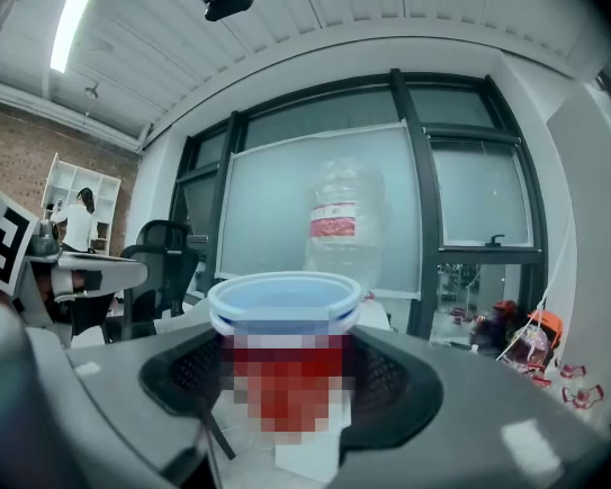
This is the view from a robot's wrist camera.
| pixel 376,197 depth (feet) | 1.6 |
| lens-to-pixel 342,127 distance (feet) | 4.2 |
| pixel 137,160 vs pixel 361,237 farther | pixel 137,160 |
